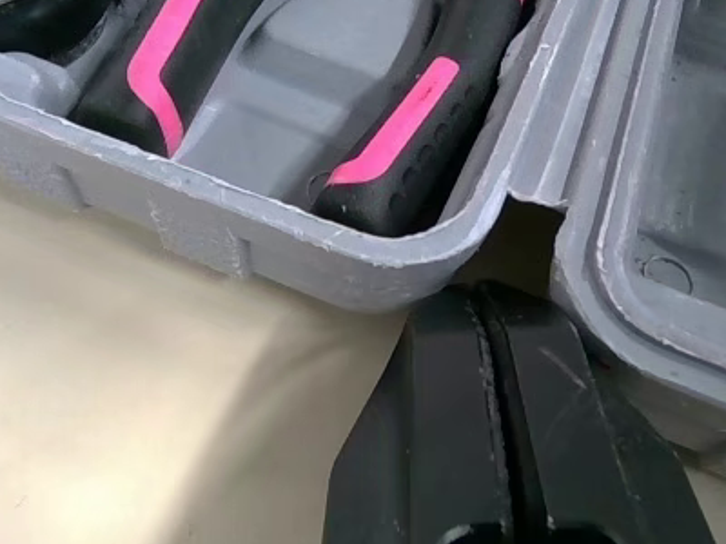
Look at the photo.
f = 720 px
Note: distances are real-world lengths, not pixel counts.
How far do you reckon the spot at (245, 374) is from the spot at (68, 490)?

24 millimetres

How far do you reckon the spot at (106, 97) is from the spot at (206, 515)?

52 millimetres

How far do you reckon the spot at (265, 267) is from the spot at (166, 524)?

31 millimetres

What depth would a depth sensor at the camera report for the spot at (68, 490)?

86 millimetres

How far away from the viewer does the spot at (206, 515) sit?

85 millimetres

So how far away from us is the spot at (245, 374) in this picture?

93 millimetres

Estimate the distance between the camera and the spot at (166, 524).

84 millimetres

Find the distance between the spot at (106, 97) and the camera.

90 millimetres

